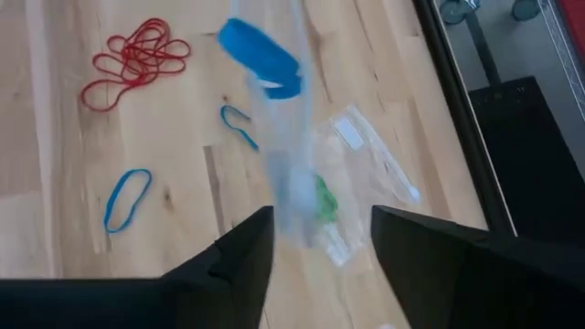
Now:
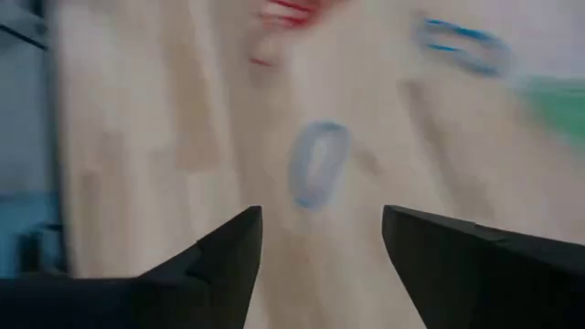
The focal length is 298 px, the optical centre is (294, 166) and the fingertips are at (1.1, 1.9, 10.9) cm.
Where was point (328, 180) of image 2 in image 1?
[132, 211]
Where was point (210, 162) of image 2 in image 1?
[32, 197]
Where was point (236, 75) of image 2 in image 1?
[68, 115]
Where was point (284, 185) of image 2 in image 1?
[97, 213]
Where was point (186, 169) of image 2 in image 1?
out of view
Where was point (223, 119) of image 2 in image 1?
[49, 152]
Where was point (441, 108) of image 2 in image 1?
[224, 168]
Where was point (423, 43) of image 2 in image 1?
[222, 122]
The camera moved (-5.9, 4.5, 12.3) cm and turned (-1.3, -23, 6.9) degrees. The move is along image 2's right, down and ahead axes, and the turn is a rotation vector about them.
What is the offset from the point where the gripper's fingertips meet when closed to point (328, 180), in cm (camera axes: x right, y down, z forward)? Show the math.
Same point in image 1: (132, 211)
Lens distortion: small
With the camera's turn undone = (132, 211) rotated by (1.3, 23, -6.9) degrees = (270, 209)
Disparity in x = 270 - 328 = -58 px
Pixels from centre = 270 - 294 = -24 px
Depth = (focal length * move right - pixels from centre * move ahead) / disparity = (298 * (-5.9) - (-24) * 12.3) / (-58) = (-1758.2 - (-295.2)) / (-58) = -1463 / (-58) = 25.2 cm
Right of the camera = (x - centre x) * depth / focal length = (328 - 294) * 25.2 / 298 = 2.9 cm
Down from the camera = (y - centre y) * depth / focal length = (180 - 166) * 25.2 / 298 = 1.2 cm
From the fingertips = (right, down, depth) - fingertips = (2.9, 1.2, 25.2) - (1.1, 1.9, 10.9) = (1.8, -0.7, 14.3) cm
Would closing now pinch that exact spot? no
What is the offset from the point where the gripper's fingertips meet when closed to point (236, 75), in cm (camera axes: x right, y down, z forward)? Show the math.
Same point in image 1: (68, 115)
Lens distortion: small
With the camera's turn undone = (68, 115) rotated by (1.3, 23, -6.9) degrees = (214, 134)
Disparity in y = 134 - 75 = 59 px
Pixels from centre = 134 - 166 = -32 px
Depth = (focal length * move down - pixels from centre * move ahead) / disparity = (298 * 4.5 - (-32) * 12.3) / 59 = (1341 - (-393.6)) / 59 = 1734.6 / 59 = 29.4 cm
Right of the camera = (x - centre x) * depth / focal length = (236 - 294) * 29.4 / 298 = -5.7 cm
Down from the camera = (y - centre y) * depth / focal length = (75 - 166) * 29.4 / 298 = -9.0 cm
From the fingertips = (right, down, depth) - fingertips = (-5.7, -9.0, 29.4) - (1.1, 1.9, 10.9) = (-6.8, -10.9, 18.5) cm
Would closing now pinch that exact spot? no
